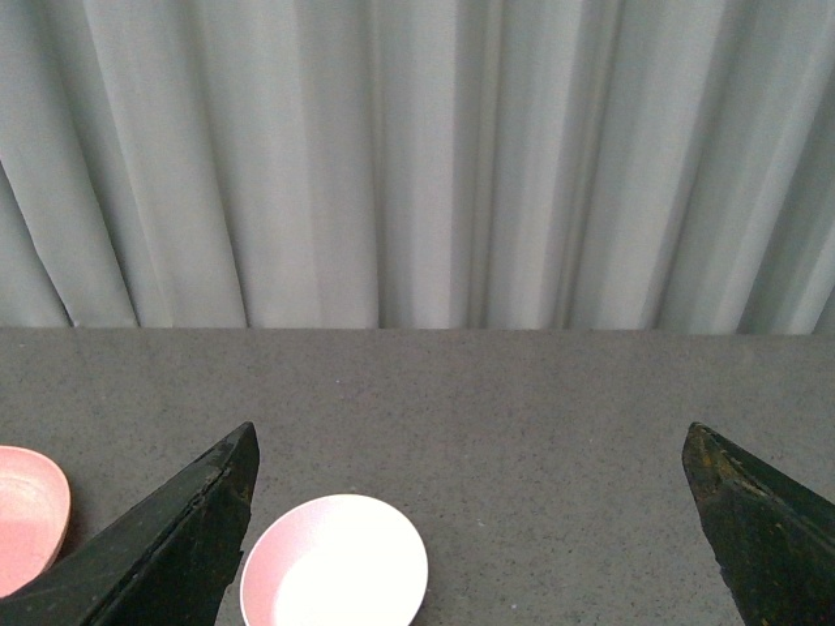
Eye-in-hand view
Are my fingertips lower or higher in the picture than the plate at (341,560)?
higher

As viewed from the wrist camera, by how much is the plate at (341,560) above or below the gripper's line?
down 29.6 centimetres

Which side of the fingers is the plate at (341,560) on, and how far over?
left 6.9 centimetres

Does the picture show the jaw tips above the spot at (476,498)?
yes

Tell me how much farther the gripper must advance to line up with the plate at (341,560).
17.9 centimetres

